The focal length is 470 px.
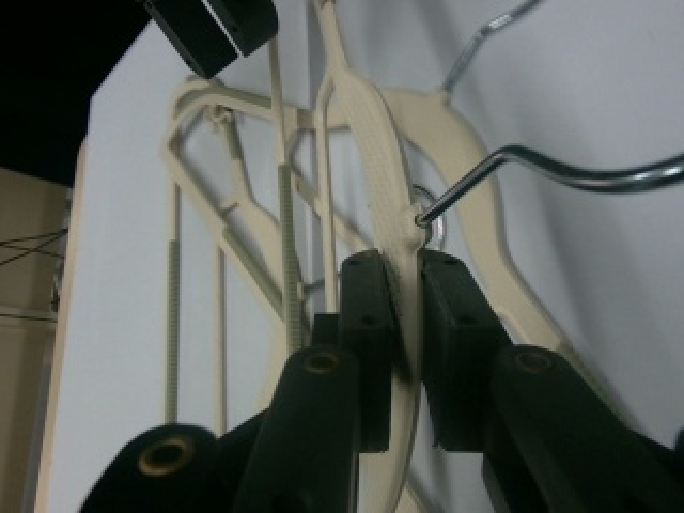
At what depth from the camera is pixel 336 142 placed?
241 mm

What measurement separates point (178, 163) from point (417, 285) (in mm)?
284

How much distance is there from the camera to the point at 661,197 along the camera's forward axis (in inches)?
5.28

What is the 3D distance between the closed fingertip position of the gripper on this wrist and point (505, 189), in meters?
0.080

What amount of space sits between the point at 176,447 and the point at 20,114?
144.0 cm

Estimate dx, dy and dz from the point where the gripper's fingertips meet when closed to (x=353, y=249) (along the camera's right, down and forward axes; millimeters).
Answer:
(-9, -11, 100)

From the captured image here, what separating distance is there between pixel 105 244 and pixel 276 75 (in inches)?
9.65

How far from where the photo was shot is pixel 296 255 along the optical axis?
24.2 centimetres

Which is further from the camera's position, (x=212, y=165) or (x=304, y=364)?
(x=212, y=165)

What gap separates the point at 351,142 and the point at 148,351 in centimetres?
20.9

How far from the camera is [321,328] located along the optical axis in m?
0.091

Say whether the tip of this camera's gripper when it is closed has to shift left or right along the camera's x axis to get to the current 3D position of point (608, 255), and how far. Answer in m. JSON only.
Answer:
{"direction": "right", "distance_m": 0.069}

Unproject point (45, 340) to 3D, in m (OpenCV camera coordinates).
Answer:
(-0.967, 0.277, 1.551)

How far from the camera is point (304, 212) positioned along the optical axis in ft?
0.806

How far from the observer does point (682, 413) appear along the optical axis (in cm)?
12.0

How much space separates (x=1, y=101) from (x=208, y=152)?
3.743 feet

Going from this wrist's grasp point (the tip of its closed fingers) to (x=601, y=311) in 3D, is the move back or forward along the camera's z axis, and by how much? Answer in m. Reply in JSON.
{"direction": "forward", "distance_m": 0.025}

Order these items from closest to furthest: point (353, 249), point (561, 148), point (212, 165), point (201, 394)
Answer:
point (561, 148) < point (353, 249) < point (201, 394) < point (212, 165)

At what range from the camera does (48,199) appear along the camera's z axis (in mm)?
1655

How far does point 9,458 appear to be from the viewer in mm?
1390

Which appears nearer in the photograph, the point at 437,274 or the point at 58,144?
the point at 437,274

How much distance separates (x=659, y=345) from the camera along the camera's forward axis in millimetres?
126

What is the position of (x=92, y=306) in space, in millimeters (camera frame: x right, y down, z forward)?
(-218, 44, 414)

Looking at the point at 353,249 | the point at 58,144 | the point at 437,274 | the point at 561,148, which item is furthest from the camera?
the point at 58,144

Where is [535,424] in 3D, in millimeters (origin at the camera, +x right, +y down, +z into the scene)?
(24, 21, 57)

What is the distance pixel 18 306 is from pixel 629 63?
178.3 centimetres

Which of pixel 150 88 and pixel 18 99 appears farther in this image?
pixel 18 99
